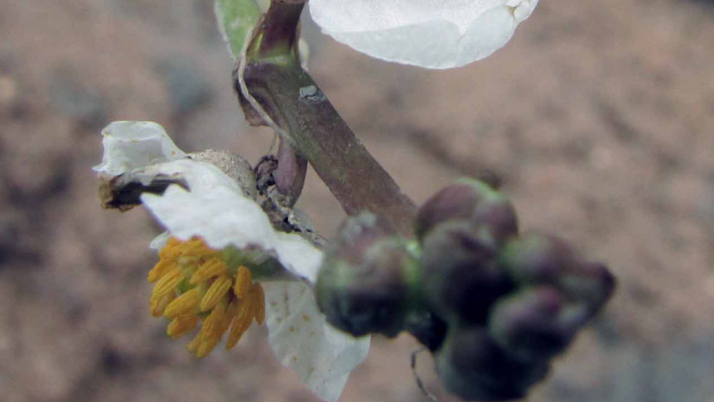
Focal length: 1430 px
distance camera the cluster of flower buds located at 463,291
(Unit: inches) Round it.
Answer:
4 in or so.
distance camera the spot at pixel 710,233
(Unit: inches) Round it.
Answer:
10 in or so.
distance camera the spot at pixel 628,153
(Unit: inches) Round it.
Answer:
10 in or so.
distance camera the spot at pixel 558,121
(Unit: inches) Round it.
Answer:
10 in or so.
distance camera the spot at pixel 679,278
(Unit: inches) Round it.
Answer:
10 in or so.
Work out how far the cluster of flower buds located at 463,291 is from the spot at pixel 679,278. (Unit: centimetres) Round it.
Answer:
Close to 16 cm.
